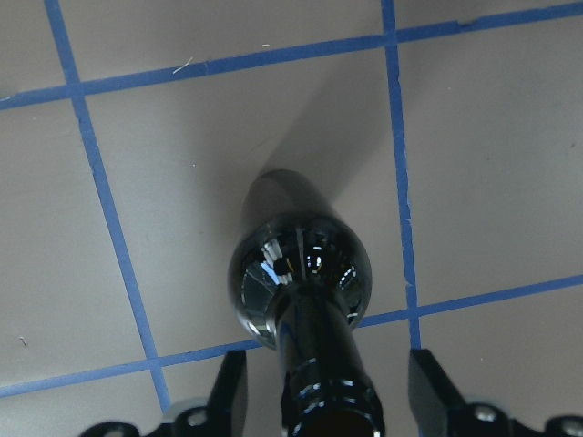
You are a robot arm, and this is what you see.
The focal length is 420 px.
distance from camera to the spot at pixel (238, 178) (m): 0.343
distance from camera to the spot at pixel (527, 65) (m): 0.339
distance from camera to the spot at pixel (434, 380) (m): 0.130
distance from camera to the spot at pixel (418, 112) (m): 0.342
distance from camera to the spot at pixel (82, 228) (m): 0.341
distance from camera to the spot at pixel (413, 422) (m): 0.426
